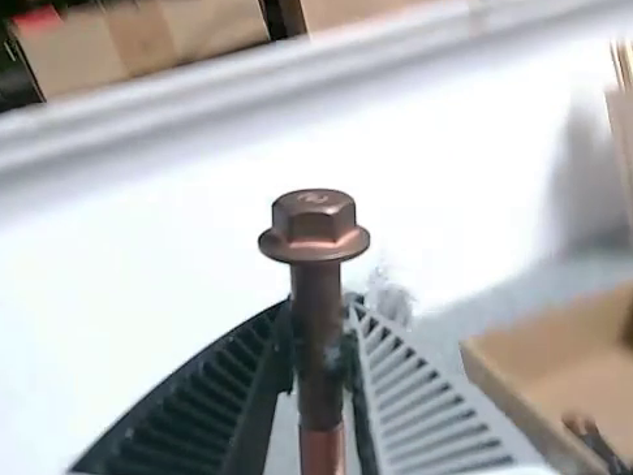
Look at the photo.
Question: Could you estimate how much farther the point at (x=289, y=64) is from the camera than the copper bolt at (x=314, y=331) in centimeters? Digits only.
Answer: 33.3

Question: Find the distance between the point at (x=473, y=86) and the camera. In centimeters, please. Digits only.
Answer: 56.2

Question: how far away is the point at (x=52, y=225) from the point at (x=132, y=270)
In centimeters, please. Digits only.
Answer: 6.6

Question: Depth reading at the point at (x=244, y=409) in centimeters? Digits only.
Answer: 9.6

Question: In this image, is the point at (x=52, y=225) over 93 centimeters away from the camera?
Answer: No.

